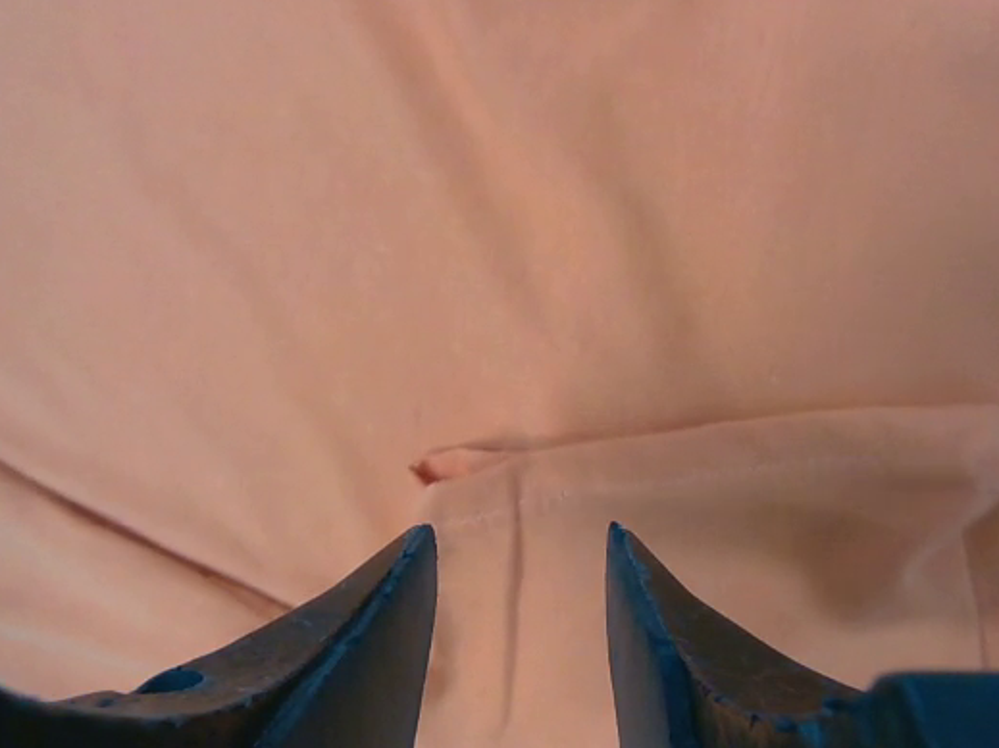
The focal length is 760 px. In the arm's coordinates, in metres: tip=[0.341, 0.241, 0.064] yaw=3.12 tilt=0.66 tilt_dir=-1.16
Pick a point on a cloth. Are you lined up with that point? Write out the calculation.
Cloth: at (763, 281)
Spot straight below the gripper: (583, 475)
Offset right in the picture: about 0.040 m
Offset up in the picture: about 0.049 m
Picture right, in the arm's axes = (cos(yaw), sin(yaw)) = (cos(3.12), sin(3.12)) = (-1.000, 0.022)
Picture up, in the arm's axes = (-sin(yaw), cos(yaw)) = (-0.022, -1.000)
Move = offset right * picture right + offset up * picture up = 0.040 * (-1.000, 0.022) + 0.049 * (-0.022, -1.000) = (-0.041, -0.048) m
New position = tip + move = (0.341, 0.241) + (-0.041, -0.048) = (0.300, 0.193) m
Distance to move = sqrt((-0.041)^2 + (-0.048)^2) = 0.063 m
Lined up (within 0.02 m)? 0.063 >= 0.02, so no
